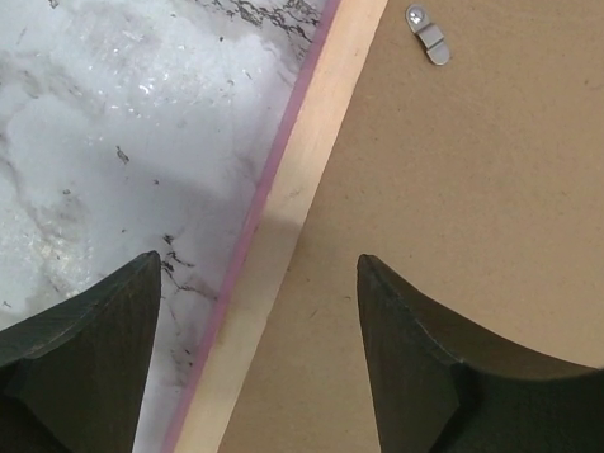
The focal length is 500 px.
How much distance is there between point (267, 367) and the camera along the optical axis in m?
0.184

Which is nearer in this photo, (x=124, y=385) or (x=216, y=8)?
(x=124, y=385)

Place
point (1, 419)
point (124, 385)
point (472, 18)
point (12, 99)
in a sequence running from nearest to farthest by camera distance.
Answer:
point (1, 419) → point (124, 385) → point (12, 99) → point (472, 18)

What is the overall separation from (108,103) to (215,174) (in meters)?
0.043

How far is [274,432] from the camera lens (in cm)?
19.0

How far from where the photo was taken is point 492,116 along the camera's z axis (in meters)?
0.190

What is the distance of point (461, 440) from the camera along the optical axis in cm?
6.7

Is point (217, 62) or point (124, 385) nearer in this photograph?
point (124, 385)

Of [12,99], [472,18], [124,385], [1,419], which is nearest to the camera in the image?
[1,419]

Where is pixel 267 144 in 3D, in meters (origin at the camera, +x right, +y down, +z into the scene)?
(-0.013, -0.030, 0.178)

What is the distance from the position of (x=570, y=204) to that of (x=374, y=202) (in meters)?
0.087

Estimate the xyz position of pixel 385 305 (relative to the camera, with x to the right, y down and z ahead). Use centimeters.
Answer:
(1.8, 1.7, 10.9)

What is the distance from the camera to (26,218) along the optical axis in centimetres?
16.1

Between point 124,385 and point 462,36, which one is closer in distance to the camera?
point 124,385

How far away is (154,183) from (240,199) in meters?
0.031

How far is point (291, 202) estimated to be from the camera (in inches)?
6.44

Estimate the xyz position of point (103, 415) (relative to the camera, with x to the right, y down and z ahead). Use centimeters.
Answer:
(-4.0, 3.8, 10.0)

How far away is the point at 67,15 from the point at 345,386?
164 millimetres

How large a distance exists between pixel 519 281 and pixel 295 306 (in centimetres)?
9.5

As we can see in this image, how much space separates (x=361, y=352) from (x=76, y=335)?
128 mm

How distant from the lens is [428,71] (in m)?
0.179

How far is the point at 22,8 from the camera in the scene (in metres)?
0.149

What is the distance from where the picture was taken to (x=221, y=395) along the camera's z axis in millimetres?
171
